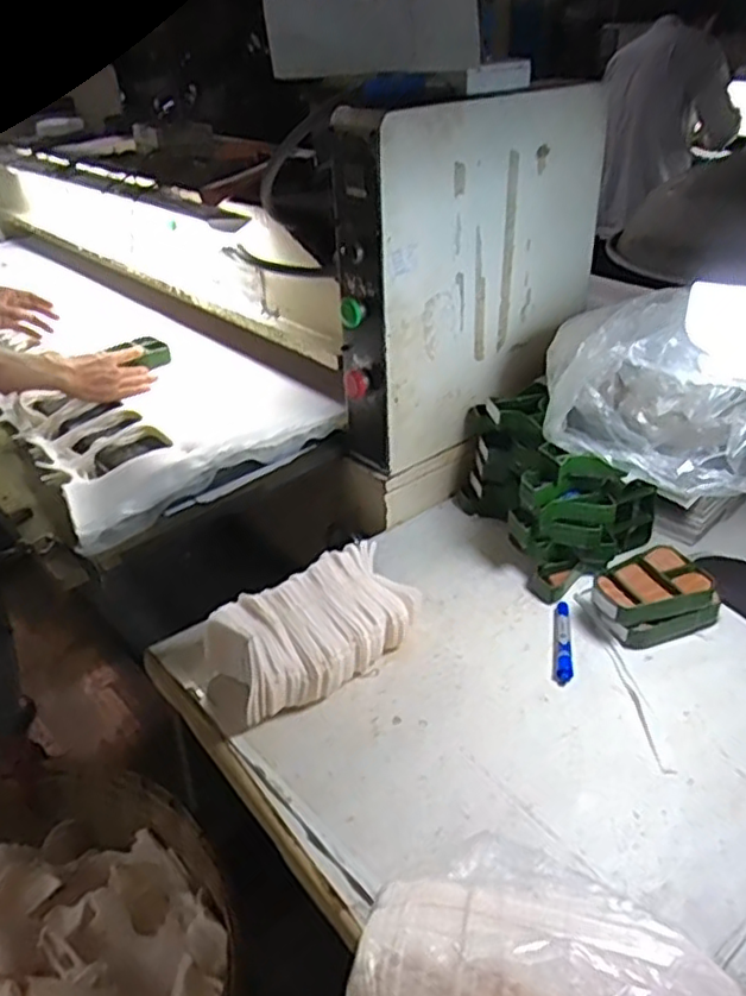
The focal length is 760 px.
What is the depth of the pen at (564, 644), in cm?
97.1
